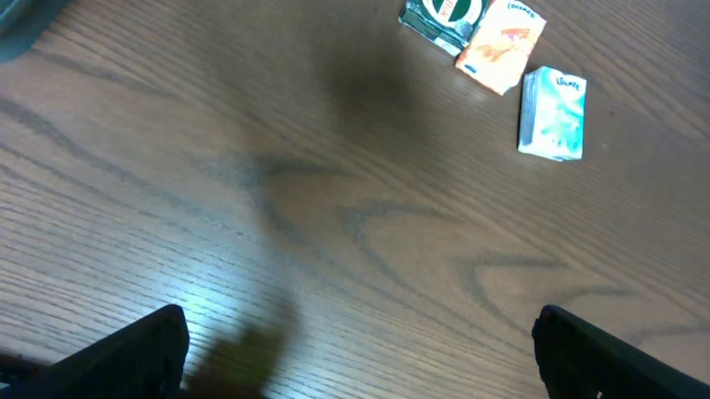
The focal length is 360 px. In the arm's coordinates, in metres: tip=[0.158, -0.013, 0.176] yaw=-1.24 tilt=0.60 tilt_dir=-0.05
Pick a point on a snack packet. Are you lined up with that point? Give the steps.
Snack packet: at (494, 57)
Where the gripper would land if lowered straight down: (295, 266)
Error right in the picture ≈ 0.157 m
Error up in the picture ≈ 0.174 m
Picture right, in the arm's axes = (cos(yaw), sin(yaw)) = (cos(-1.24), sin(-1.24)) = (0.325, -0.946)
Picture up, in the arm's axes = (-sin(yaw), cos(yaw)) = (0.946, 0.325)
Move = error right × picture right + error up × picture up = 0.157 × (0.325, -0.946) + 0.174 × (0.946, 0.325) = (0.216, -0.092) m
Target = tip + move = (0.158, -0.013) + (0.216, -0.092) = (0.374, -0.105) m
Distance to move = √(0.216² + (-0.092)²) = 0.235 m
Lined up (within 0.02 m)? 0.235 ≥ 0.02, so no
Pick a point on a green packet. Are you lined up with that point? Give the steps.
Green packet: at (442, 18)
Where the gripper would land if lowered straight down: (295, 266)
Error right in the picture ≈ 0.109 m
Error up in the picture ≈ 0.200 m
Picture right, in the arm's axes = (cos(yaw), sin(yaw)) = (cos(-1.24), sin(-1.24)) = (0.325, -0.946)
Picture up, in the arm's axes = (-sin(yaw), cos(yaw)) = (0.946, 0.325)
Move = error right × picture right + error up × picture up = 0.109 × (0.325, -0.946) + 0.200 × (0.946, 0.325) = (0.225, -0.038) m
Target = tip + move = (0.158, -0.013) + (0.225, -0.038) = (0.383, -0.051) m
Distance to move = √(0.225² + (-0.038)²) = 0.228 m
Lined up (within 0.02 m)? 0.228 ≥ 0.02, so no
